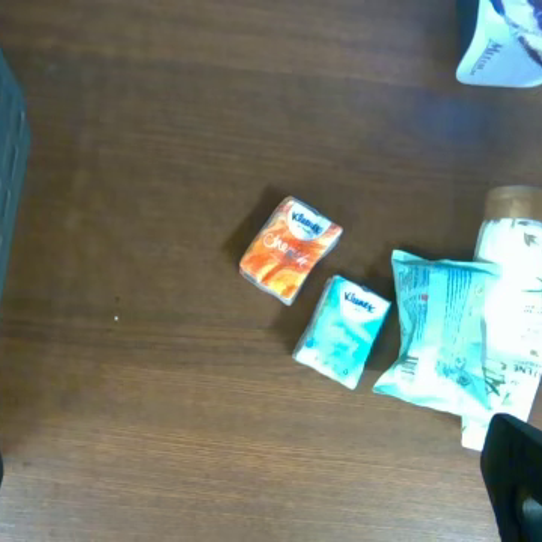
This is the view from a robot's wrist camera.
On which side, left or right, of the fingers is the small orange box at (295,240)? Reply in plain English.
To center on the small orange box at (295,240), the arm must translate right.
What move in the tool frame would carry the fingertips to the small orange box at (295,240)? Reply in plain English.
Measured from the fingertips in the gripper frame, the small orange box at (295,240) lies 4.0 centimetres to the right, 7.9 centimetres down and 29.6 centimetres forward.
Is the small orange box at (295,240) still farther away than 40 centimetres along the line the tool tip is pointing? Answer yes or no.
No
